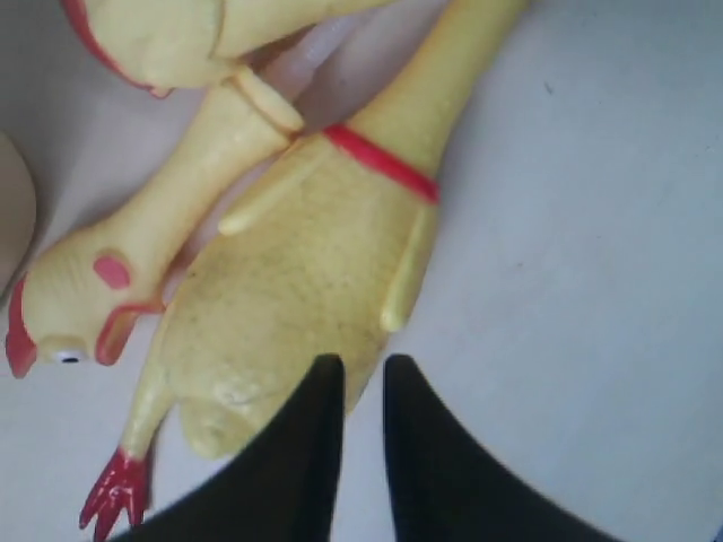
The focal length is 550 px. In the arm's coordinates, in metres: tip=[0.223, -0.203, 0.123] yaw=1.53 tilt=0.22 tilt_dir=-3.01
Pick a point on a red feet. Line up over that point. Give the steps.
Red feet: at (121, 486)
Going straight down, the gripper lands at: (372, 309)
Gap right in the picture ≈ -0.116 m
Gap up in the picture ≈ -0.098 m
Picture right, in the arm's axes = (cos(yaw), sin(yaw)) = (cos(1.53), sin(1.53)) = (0.041, 0.999)
Picture up, in the arm's axes = (-sin(yaw), cos(yaw)) = (-0.999, 0.041)
Move = gap right × picture right + gap up × picture up = -0.116 × (0.041, 0.999) + (-0.098) × (-0.999, 0.041) = (0.093, -0.120) m
Goal = tip + move = (0.223, -0.203) + (0.093, -0.120) = (0.316, -0.323) m
Length of the move = √(0.093² + (-0.120)²) = 0.152 m
Lined up to begin with (within 0.02 m)? 0.152 ≥ 0.02, so no
